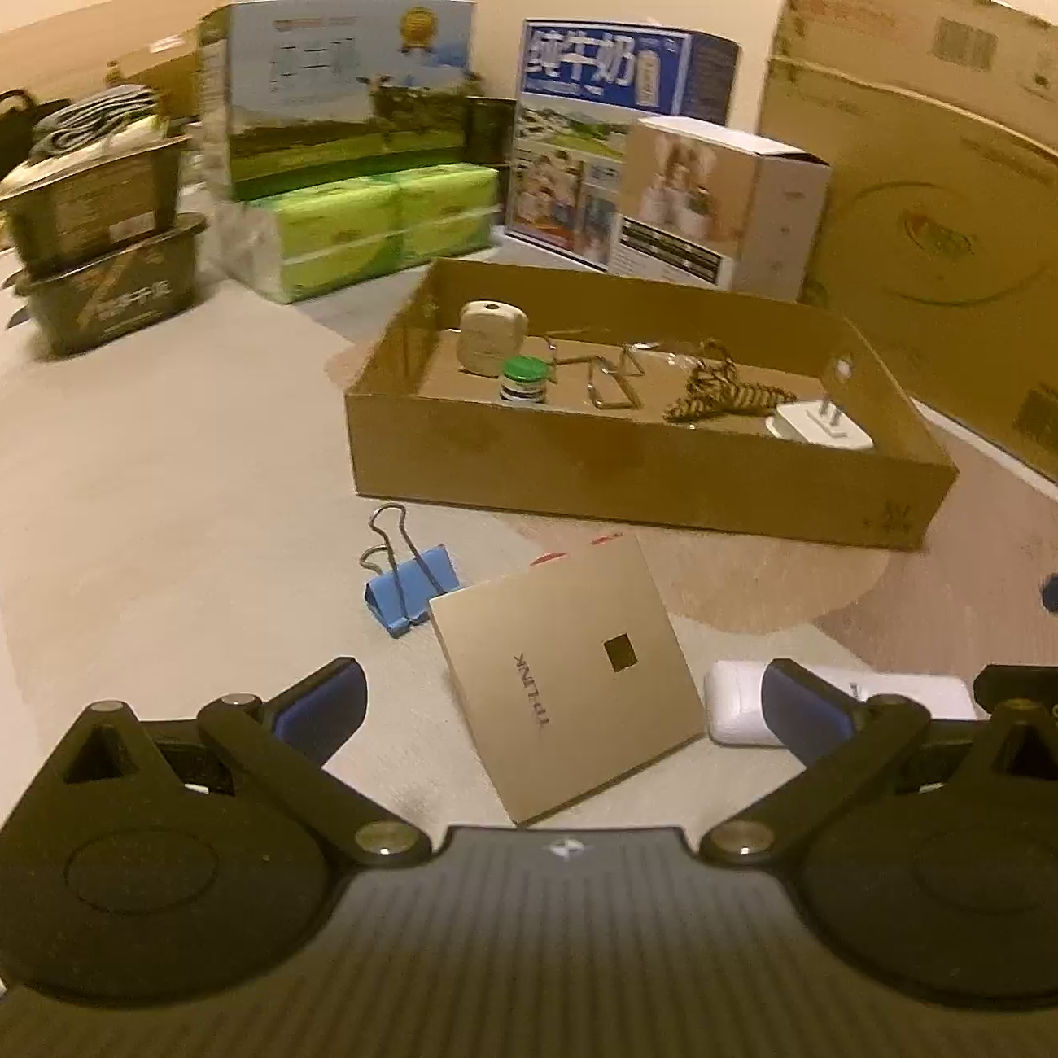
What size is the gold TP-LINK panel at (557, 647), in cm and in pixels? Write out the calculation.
Real size ~ 8.6 cm
Opposite edges: (527, 568), (611, 785)
Size in pixels = sqrt((611 - 527)**2 + (785 - 568)**2) = 233 px
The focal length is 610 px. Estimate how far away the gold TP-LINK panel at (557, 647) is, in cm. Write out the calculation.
Depth = focal length * real size / size in pixels = 610 * 8.6 / 233 = 22.5 cm
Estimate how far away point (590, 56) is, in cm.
48.3
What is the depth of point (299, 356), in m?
0.421
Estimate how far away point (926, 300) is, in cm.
44.5
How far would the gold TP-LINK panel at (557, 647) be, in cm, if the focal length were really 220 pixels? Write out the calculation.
Depth = focal length * real size / size in pixels = 220 * 8.6 / 233 = 8.1 cm
